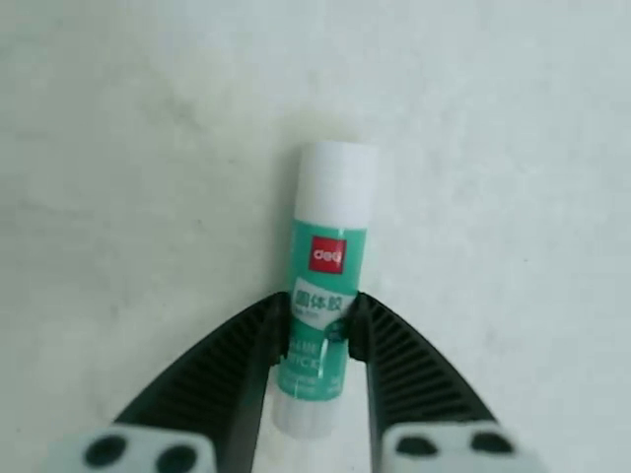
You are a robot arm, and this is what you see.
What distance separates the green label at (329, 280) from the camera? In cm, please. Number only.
12.1

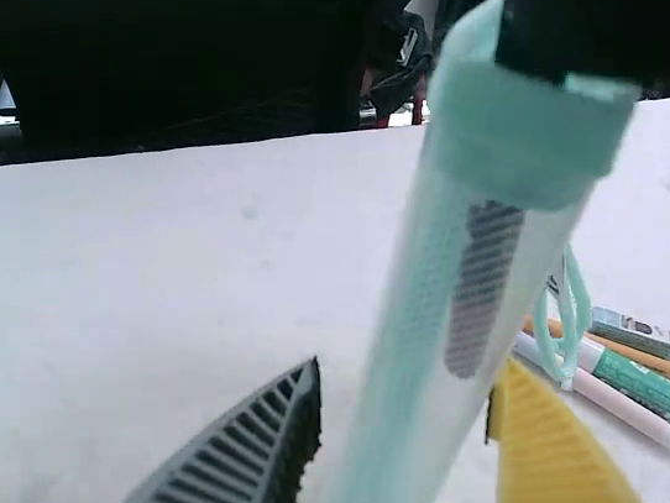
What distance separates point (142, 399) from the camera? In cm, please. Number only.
28.4

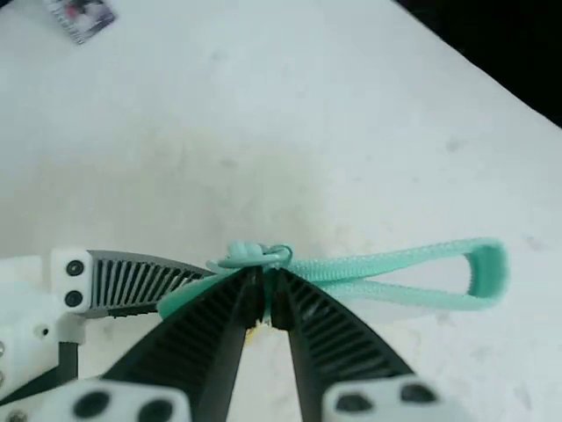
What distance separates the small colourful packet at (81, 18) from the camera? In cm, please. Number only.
38.8

